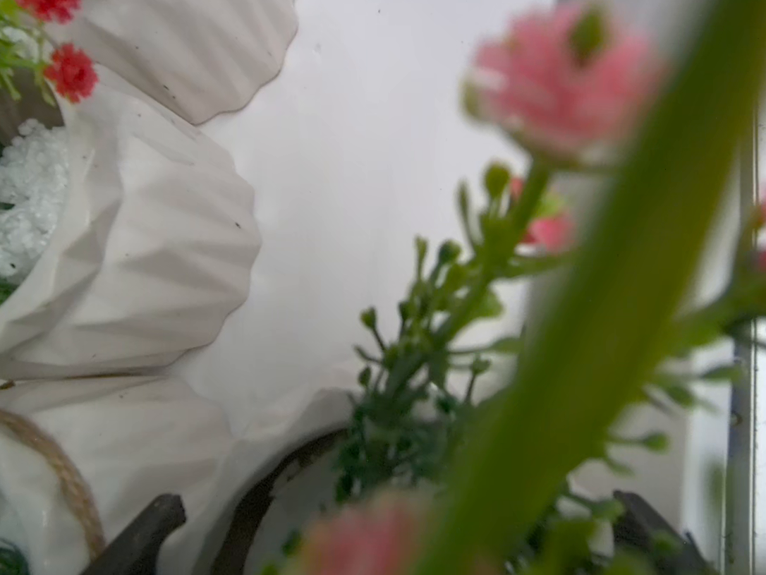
* **the sixth potted gypsophila located at (x=109, y=197) left or right of hand:** left
* **the sixth potted gypsophila located at (x=109, y=197) camera depth (centimetres):** 11.1
* **in-hand camera vertical offset from the tool axis to the sixth potted gypsophila located at (x=109, y=197) (centimetres):** up 4.8
